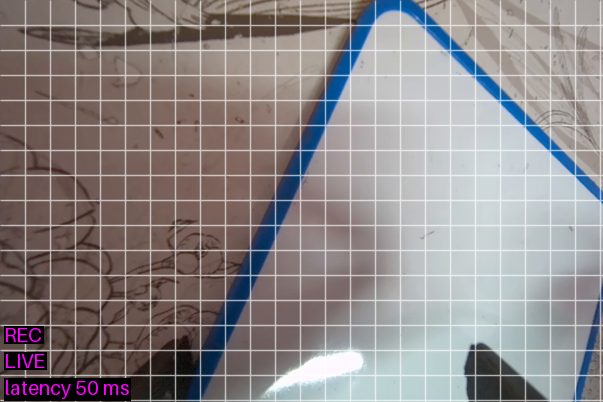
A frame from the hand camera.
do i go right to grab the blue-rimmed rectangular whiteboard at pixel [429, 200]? Yep
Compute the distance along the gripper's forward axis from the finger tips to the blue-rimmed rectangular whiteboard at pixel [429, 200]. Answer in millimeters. 55 millimeters
